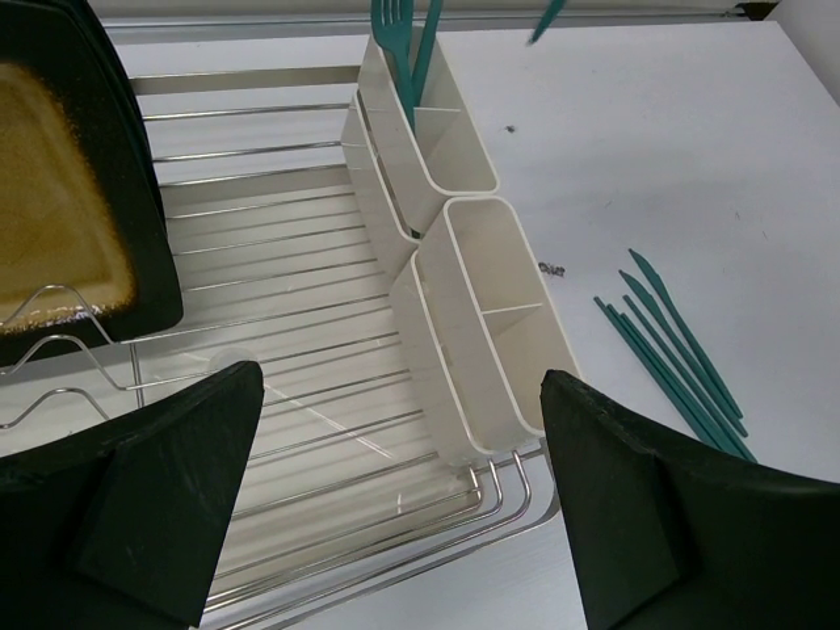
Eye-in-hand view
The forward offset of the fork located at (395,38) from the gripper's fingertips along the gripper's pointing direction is 19.9 centimeters.
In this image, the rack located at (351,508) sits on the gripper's left.
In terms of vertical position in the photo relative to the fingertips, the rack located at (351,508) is further down.
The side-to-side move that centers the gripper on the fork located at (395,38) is 0.8 centimeters to the left.
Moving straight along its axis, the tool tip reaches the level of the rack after 4.2 centimeters.
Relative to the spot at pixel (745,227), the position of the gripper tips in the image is lower.
